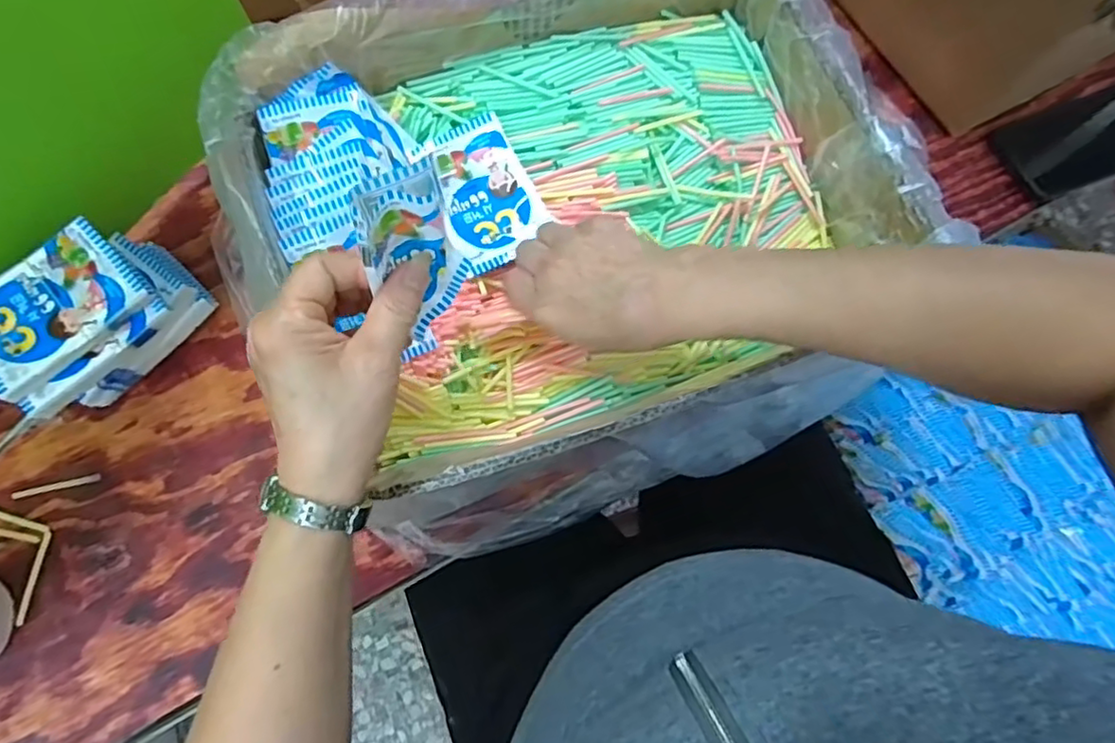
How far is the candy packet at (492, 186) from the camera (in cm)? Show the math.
Opposite edges: (451, 130), (513, 260)
True span ≈ 10.2 cm
Apparent span = √((513 − 451)² + (260 − 130)²) = 144 px
Focal length ≈ 630 px
Depth = focal length × true span / apparent span = 630 × 10.2 / 144 = 44.6 cm
